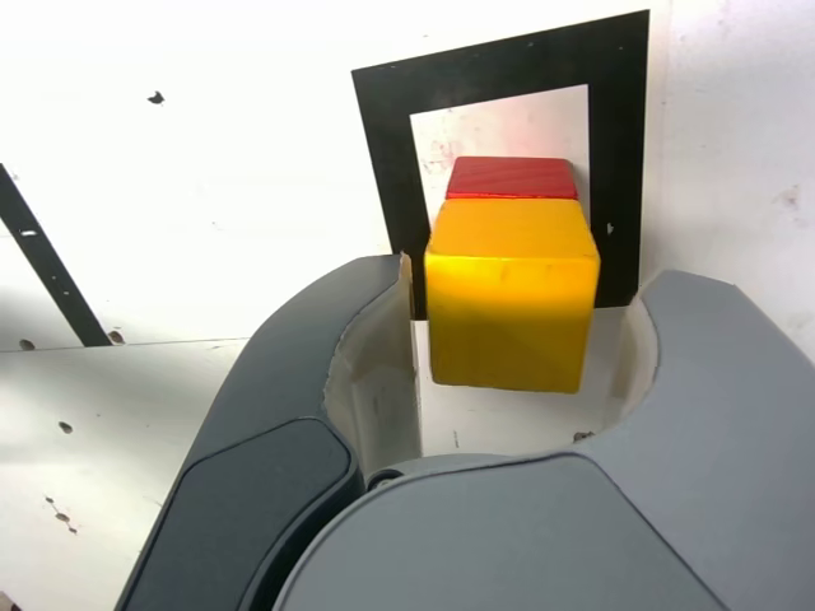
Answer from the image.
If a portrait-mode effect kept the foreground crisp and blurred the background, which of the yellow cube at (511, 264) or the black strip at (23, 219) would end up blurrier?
The black strip.

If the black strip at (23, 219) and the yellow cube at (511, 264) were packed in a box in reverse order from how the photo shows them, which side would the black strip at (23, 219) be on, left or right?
Right.

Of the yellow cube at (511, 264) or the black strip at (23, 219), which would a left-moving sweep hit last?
The black strip.

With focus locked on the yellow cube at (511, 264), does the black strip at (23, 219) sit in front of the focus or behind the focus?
Behind the focus.

